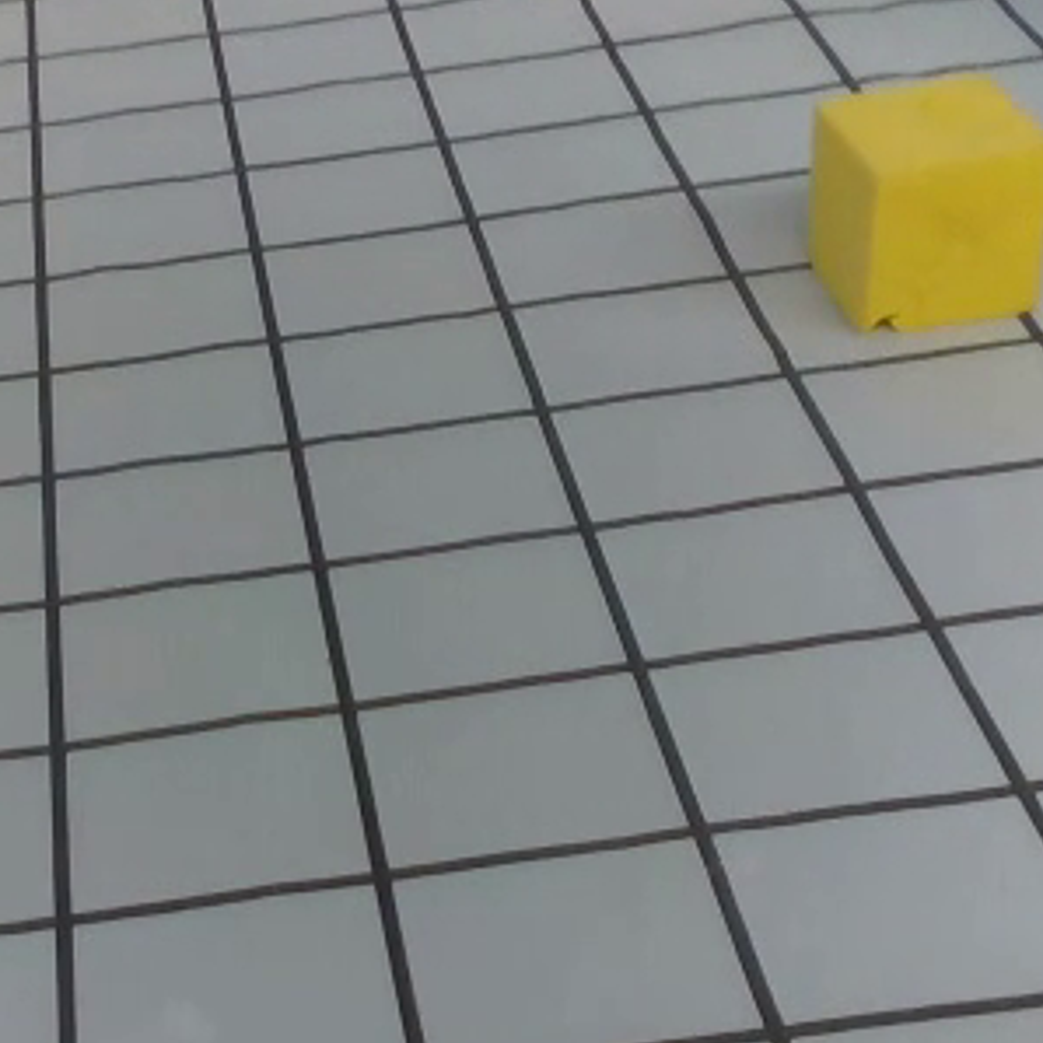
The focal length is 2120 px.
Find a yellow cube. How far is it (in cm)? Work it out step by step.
Position in the image: (932, 194)
Edge pixels: (932, 82), (932, 327)
Span in the image = 327 - 82 = 245 px
Physical span ≈ 5.0 cm
Depth = focal length · physical span / span in the image = 2120 · 5.0 / 245 = 43.3 cm
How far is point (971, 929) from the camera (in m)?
0.318
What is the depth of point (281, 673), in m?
0.380
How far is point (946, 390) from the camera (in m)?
0.428
